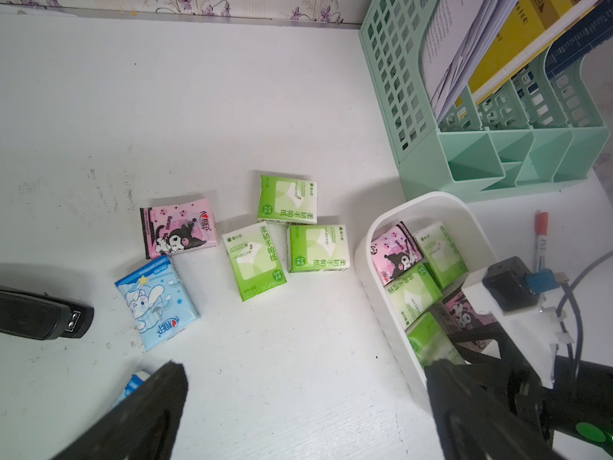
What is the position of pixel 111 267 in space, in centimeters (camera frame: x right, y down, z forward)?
(-21.4, 3.8, 28.7)

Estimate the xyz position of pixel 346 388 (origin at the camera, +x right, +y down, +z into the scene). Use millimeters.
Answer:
(46, 174, 304)

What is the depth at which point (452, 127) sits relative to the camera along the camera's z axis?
1.255 ft

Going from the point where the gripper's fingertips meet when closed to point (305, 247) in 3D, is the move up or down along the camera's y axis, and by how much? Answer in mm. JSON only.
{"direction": "up", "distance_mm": 30}

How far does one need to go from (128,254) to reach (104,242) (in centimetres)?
2.9

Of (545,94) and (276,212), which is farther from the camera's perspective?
(545,94)

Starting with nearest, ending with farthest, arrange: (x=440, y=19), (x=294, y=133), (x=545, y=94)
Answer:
1. (x=440, y=19)
2. (x=294, y=133)
3. (x=545, y=94)

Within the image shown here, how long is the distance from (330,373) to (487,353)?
177mm

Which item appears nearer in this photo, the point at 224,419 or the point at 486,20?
the point at 486,20

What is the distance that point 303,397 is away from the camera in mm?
292

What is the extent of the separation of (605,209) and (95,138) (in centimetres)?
84.5

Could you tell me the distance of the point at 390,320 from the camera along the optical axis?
11.09 inches

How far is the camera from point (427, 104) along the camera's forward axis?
33.1cm

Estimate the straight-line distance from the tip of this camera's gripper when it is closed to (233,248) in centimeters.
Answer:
21.2

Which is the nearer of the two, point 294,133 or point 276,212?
point 276,212

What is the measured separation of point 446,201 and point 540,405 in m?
0.206

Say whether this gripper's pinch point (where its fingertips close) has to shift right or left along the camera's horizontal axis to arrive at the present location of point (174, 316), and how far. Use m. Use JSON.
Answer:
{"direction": "left", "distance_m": 0.133}

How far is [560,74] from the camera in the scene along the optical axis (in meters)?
0.435

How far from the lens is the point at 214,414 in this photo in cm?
27.0

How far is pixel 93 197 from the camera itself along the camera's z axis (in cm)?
30.1

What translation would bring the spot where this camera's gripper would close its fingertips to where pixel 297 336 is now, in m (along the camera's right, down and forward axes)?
(-0.011, 0.069, 0.212)

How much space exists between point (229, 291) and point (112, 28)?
0.386 metres

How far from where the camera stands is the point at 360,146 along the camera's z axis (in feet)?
1.315

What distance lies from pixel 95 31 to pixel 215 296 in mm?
383

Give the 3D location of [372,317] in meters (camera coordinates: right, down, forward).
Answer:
(0.084, 0.105, 0.333)

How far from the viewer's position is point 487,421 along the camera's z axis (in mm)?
67

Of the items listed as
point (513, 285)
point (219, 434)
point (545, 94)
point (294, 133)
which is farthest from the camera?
point (545, 94)
